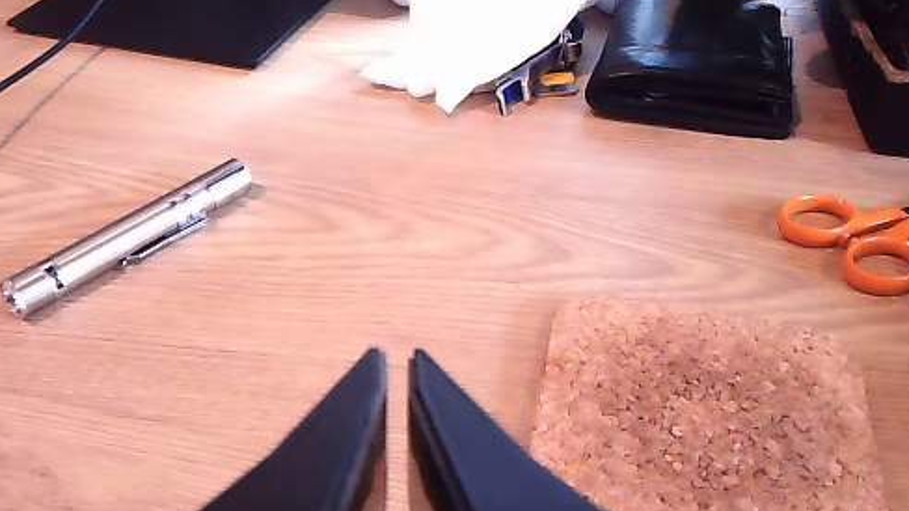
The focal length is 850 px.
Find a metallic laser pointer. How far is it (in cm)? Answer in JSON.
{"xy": [125, 239], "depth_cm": 34.5}
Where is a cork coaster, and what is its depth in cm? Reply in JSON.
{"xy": [701, 418], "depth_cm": 26.4}
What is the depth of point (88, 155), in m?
0.420
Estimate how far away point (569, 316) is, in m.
0.303
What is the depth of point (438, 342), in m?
0.305
